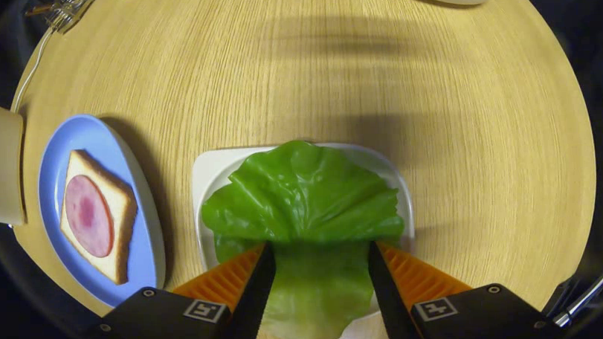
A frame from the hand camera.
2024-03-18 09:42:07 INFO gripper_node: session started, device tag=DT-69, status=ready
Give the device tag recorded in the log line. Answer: The device tag is DT-69.
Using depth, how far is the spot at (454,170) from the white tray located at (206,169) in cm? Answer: About 18 cm apart.
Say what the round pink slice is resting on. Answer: The round pink slice is resting on a piece of bread.
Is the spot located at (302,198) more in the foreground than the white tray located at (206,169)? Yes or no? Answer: Yes
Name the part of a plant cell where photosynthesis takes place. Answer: Photosynthesis takes place in the chloroplasts.
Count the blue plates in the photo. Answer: There is one blue plate.
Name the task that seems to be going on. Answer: Making a sandwich
